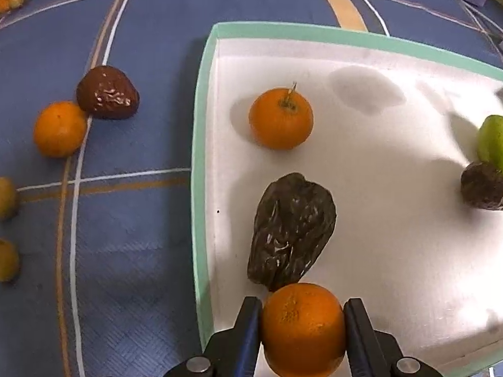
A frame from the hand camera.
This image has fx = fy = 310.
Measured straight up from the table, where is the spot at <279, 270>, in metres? 0.022
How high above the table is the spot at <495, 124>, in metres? 0.031
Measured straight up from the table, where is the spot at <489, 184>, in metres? 0.029
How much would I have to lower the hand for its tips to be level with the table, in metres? 0.023
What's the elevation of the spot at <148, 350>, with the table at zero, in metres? 0.000
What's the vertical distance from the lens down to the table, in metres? 0.156
